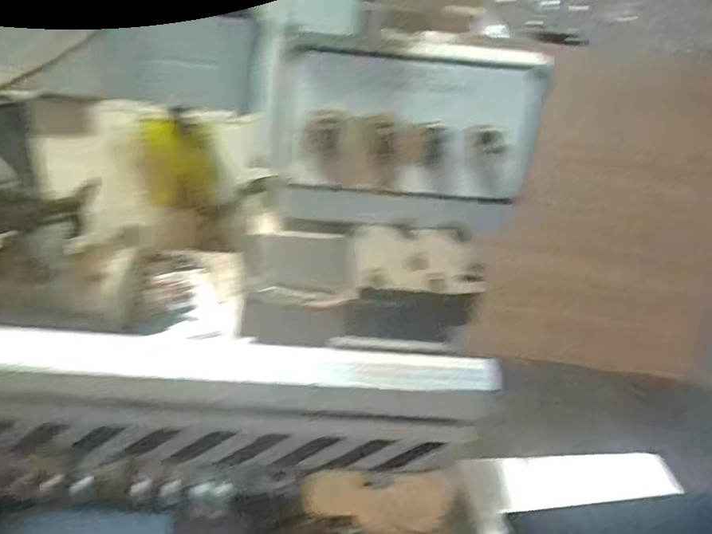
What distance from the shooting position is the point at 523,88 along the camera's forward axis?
1.550 ft

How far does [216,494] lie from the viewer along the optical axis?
0.58 m

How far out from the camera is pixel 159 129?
151.8cm

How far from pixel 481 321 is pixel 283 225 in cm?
144.5

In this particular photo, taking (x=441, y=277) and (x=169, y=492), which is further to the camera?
(x=169, y=492)

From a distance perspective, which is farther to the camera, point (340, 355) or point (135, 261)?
point (135, 261)

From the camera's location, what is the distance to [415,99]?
18.53 inches

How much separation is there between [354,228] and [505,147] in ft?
0.51

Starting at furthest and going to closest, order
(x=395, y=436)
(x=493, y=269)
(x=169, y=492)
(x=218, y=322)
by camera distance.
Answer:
(x=493, y=269), (x=218, y=322), (x=169, y=492), (x=395, y=436)

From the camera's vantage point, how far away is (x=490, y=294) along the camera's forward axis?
6.192ft

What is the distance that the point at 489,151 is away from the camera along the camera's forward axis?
0.49 m

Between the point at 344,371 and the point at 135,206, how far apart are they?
1.30 meters

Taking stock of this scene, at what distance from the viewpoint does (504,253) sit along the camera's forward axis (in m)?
1.73

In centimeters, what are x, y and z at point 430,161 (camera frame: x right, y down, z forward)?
(6.5, -9.3, 48.7)

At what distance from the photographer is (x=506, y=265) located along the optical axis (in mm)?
1751

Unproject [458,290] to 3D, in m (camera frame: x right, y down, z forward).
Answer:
(0.083, 0.019, 0.455)

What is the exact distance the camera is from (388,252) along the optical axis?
1.615 ft

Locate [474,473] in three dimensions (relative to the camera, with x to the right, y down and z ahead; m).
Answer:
(0.166, 0.289, 0.783)

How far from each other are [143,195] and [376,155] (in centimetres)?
124.7

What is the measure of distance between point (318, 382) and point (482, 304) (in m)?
1.50

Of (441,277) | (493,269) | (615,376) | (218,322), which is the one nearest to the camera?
(441,277)

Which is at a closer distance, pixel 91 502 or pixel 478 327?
pixel 91 502

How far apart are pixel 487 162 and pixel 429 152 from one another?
5.5 cm
